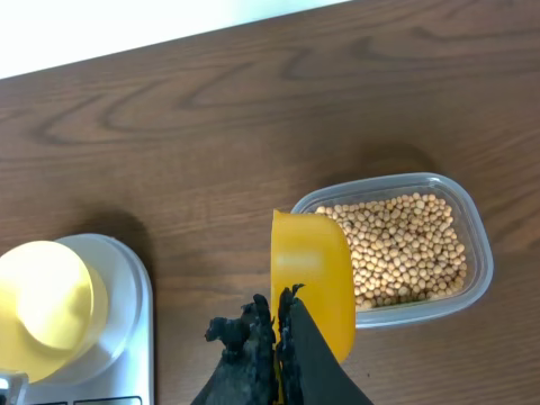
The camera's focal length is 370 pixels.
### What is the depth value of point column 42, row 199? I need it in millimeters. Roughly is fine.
437

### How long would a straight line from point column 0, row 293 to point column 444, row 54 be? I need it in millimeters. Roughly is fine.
541

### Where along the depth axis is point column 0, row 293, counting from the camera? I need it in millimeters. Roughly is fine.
337

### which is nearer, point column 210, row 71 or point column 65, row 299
point column 65, row 299

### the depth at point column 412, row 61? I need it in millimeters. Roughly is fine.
439

